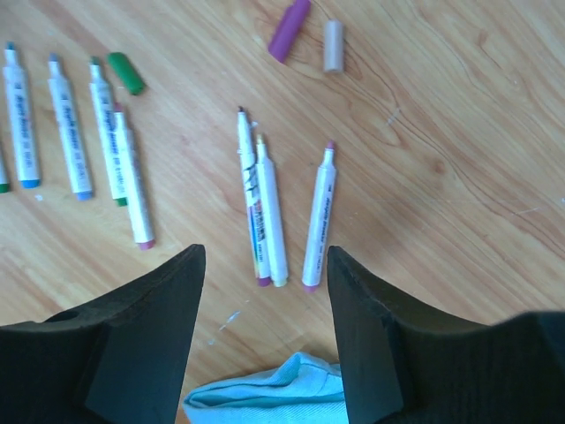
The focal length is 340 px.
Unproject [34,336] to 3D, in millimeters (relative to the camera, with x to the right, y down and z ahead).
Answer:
(-34, 17, 47)

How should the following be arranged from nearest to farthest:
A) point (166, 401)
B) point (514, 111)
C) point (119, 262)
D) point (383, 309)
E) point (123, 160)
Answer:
point (383, 309)
point (166, 401)
point (514, 111)
point (123, 160)
point (119, 262)

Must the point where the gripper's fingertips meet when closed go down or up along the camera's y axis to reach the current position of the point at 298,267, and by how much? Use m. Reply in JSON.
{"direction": "down", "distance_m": 0.024}

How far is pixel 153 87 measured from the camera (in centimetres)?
25.4

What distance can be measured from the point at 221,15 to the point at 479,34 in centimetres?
17.1

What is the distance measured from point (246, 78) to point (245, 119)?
0.030 m

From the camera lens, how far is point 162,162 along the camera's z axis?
0.264 m

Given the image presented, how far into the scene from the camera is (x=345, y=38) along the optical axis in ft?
0.750

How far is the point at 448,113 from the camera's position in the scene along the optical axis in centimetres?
22.8

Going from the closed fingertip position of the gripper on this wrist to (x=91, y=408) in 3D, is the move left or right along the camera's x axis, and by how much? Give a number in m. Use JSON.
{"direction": "left", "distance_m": 0.030}

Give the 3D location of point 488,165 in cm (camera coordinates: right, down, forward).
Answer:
(14.1, -3.0, 23.0)

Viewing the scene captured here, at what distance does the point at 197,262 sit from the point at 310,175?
0.439 feet

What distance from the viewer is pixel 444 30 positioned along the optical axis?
21.9 cm

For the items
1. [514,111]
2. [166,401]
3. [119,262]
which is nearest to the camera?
[166,401]

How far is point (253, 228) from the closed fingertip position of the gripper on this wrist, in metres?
0.105

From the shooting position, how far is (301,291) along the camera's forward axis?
26.7 cm

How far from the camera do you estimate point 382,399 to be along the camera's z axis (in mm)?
74

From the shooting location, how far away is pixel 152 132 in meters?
0.261

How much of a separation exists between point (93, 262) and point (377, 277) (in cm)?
26.5

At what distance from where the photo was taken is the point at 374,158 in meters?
0.240

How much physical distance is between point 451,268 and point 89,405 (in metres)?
0.242

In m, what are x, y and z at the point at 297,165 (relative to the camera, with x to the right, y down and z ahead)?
(0.012, -0.032, 0.249)

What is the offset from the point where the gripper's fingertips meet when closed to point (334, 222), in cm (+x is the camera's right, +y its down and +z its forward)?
(4.6, -1.0, 10.4)

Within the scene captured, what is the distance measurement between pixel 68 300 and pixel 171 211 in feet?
0.436

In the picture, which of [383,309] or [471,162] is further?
[471,162]
